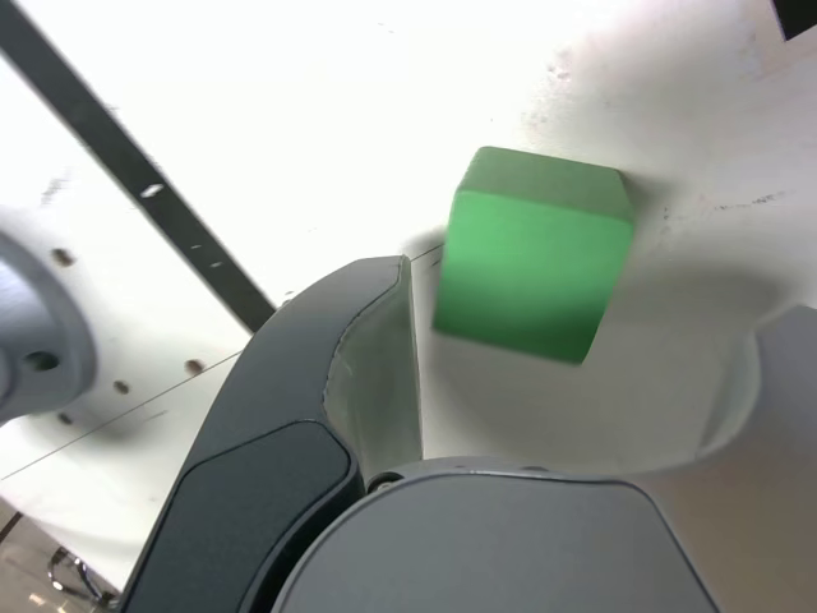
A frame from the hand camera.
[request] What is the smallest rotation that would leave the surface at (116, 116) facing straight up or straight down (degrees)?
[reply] about 0 deg
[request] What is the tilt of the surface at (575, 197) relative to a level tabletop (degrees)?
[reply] about 90 deg
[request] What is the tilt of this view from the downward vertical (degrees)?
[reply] about 34 deg
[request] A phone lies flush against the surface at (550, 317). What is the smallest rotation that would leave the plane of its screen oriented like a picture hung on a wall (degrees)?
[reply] about 89 deg
